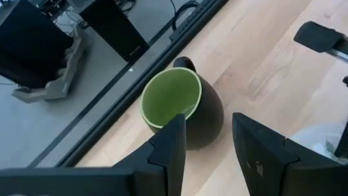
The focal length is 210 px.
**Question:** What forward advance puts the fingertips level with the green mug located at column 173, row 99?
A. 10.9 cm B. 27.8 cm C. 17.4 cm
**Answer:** C

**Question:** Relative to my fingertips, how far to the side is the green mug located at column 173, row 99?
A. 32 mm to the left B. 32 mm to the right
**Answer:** A

